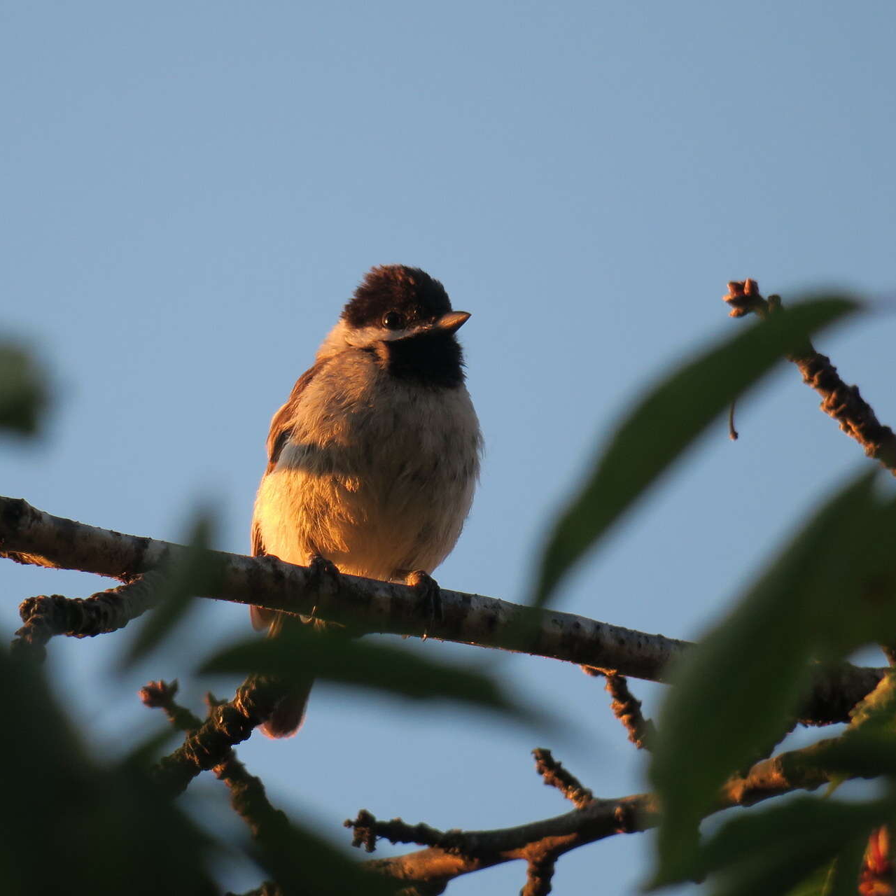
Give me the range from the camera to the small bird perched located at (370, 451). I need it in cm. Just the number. 40.7
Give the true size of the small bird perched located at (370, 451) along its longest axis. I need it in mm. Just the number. 113
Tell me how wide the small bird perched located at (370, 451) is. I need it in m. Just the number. 0.049
